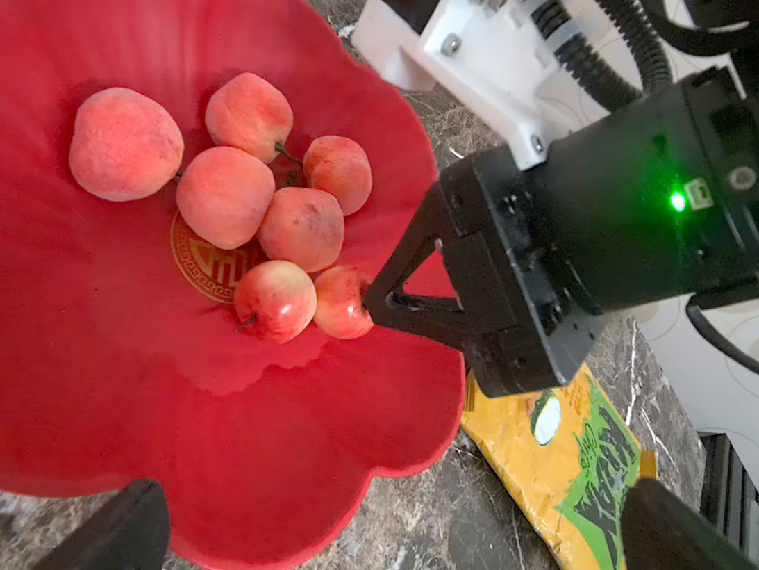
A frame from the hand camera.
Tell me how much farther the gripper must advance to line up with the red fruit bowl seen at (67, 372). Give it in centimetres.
Approximately 5.8 centimetres
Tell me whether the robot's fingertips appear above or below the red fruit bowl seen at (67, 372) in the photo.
Below
